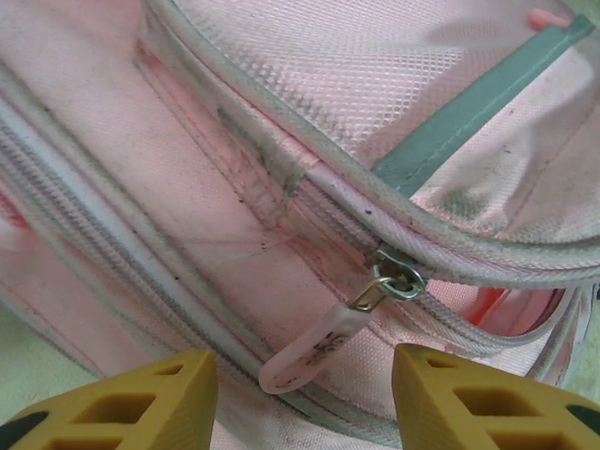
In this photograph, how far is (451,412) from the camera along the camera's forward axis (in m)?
0.063

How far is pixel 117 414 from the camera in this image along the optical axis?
0.074 metres

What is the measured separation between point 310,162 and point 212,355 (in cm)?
4.9

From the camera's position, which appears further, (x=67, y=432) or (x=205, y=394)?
(x=205, y=394)

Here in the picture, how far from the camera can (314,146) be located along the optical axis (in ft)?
0.268

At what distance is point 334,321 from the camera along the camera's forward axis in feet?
0.275

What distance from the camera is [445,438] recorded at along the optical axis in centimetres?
6.2

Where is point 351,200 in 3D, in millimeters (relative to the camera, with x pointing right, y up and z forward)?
(10, 5, 78)

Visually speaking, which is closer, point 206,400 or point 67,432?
point 67,432

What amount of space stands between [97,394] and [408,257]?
0.207 ft

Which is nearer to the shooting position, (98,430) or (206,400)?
(98,430)

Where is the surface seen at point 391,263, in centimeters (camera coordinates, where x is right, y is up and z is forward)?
(1.8, -0.8, 7.9)

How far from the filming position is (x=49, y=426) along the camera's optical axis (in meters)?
0.062

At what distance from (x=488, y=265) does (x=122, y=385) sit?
74 millimetres

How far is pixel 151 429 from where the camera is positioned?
0.061 m

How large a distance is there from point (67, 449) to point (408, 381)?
6.1cm

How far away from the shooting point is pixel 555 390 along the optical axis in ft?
0.225

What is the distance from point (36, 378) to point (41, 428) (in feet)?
0.435

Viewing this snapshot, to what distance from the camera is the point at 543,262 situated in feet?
0.265

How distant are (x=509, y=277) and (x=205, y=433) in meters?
0.072

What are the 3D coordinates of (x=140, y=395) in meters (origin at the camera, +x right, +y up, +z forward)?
(-0.029, -0.031, 0.073)
